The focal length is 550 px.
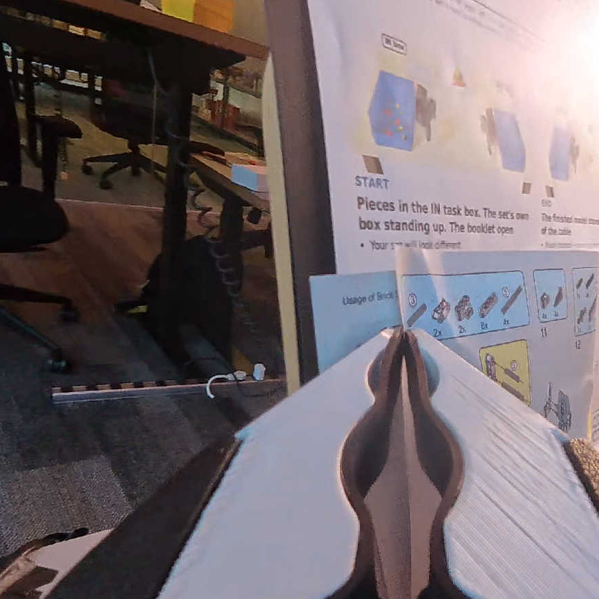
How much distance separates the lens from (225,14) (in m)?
1.867

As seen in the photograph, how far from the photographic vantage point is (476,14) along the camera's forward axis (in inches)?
9.97

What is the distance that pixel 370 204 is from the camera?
0.650 ft

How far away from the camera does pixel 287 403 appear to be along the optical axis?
10.7 cm

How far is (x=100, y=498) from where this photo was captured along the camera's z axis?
1.373m

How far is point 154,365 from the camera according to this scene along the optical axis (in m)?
2.011

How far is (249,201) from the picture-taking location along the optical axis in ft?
5.749

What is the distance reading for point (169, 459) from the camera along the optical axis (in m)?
1.544

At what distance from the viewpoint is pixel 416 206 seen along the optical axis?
0.698ft
